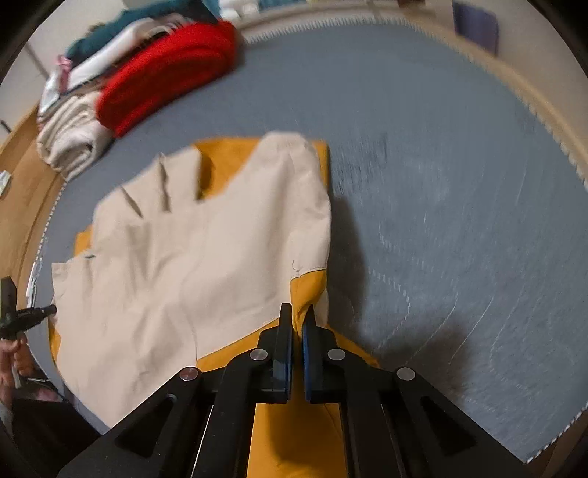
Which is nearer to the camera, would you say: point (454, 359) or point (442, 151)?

Point (454, 359)

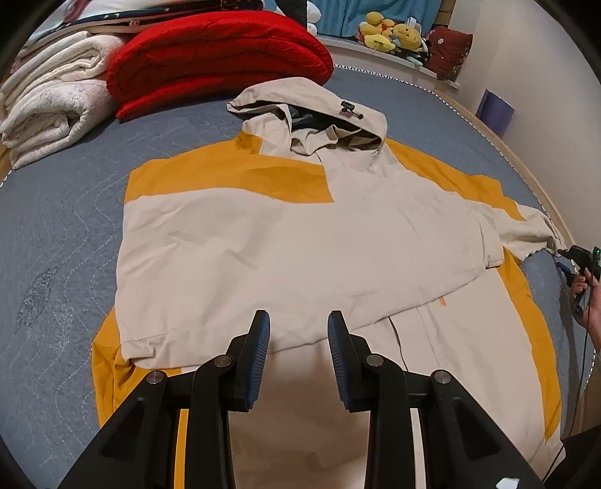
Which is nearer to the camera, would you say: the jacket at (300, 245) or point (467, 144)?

The jacket at (300, 245)

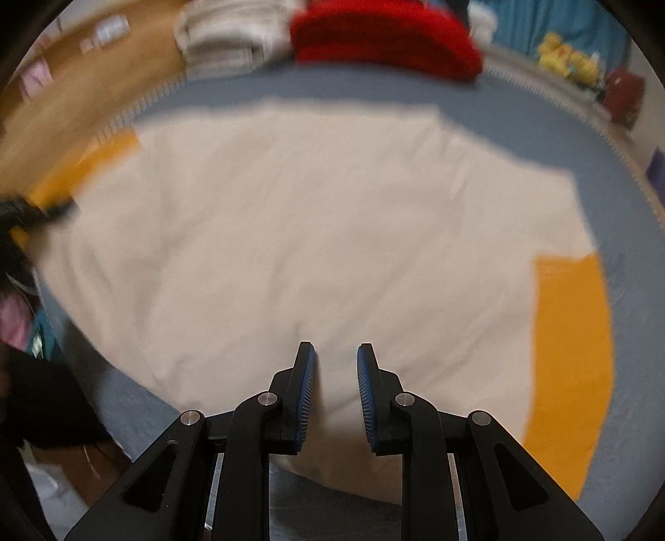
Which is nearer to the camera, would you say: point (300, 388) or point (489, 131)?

Point (300, 388)

